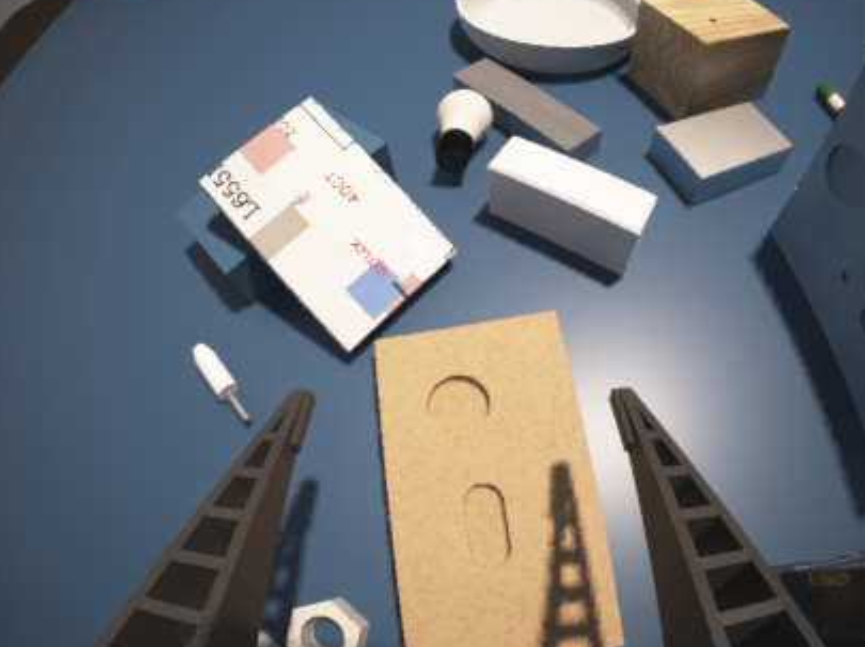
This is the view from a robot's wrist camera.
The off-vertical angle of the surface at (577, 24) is 90 degrees.
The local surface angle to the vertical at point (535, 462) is 90 degrees.
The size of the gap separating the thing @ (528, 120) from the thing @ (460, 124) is 5 mm.
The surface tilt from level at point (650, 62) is 90 degrees.
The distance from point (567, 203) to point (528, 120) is 72 mm.
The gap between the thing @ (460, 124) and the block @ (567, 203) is 19 mm.
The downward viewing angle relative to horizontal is 63 degrees.
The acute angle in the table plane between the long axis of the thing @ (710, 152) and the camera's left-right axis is 21 degrees.
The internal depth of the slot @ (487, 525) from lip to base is 4 mm.
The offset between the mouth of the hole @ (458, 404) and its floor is 4 mm.
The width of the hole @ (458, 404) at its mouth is 24 mm.
